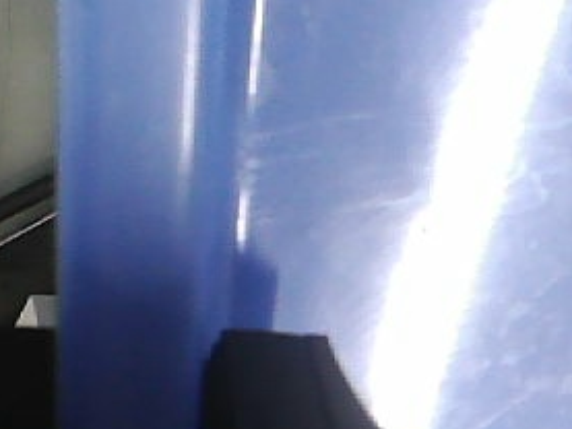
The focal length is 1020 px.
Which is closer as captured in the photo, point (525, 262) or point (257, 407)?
point (257, 407)

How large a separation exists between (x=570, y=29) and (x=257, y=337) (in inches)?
2.41

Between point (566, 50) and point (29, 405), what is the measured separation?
84mm

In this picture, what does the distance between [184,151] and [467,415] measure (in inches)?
3.04

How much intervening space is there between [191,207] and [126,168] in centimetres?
1.0

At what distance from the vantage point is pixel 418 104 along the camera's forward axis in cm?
13.6

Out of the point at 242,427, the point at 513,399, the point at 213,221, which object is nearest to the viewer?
the point at 242,427

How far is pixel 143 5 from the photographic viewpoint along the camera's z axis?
0.352 ft

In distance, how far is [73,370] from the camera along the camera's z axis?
0.335ft

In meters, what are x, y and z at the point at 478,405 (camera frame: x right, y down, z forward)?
(0.029, 0.029, 0.167)

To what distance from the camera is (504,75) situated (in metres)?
0.139

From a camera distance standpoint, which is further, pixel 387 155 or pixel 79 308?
pixel 387 155

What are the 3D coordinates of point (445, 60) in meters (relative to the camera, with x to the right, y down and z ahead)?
(0.020, -0.020, 0.135)

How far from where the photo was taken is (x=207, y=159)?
0.122 metres

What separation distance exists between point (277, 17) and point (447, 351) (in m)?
0.061

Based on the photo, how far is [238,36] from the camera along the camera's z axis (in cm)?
14.3

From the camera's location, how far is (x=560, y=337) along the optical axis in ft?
0.521

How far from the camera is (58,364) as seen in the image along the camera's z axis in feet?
0.337

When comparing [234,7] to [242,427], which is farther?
[234,7]

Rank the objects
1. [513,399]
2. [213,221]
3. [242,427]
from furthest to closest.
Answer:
[513,399]
[213,221]
[242,427]

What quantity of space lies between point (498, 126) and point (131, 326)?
6.1 cm

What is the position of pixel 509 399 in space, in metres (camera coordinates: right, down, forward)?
(0.034, 0.028, 0.166)

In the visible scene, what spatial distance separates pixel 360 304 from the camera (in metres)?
0.150
